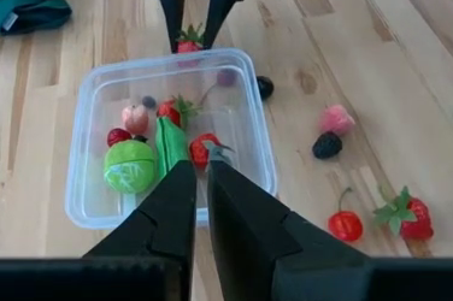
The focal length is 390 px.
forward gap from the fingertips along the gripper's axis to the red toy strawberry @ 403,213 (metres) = 0.17
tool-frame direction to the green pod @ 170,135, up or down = down
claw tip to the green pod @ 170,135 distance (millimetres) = 283
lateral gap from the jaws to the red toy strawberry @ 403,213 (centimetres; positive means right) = 18
